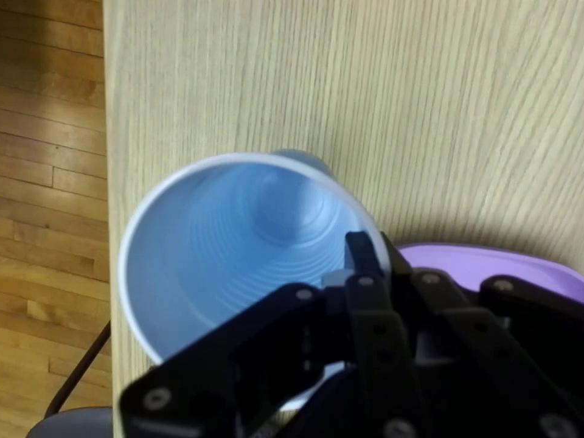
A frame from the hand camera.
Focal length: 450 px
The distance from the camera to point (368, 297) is 12 cm.
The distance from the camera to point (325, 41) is 29 cm.
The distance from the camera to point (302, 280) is 22 cm.
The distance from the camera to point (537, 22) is 27 cm.
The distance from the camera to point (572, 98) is 28 cm.
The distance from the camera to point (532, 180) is 30 cm.
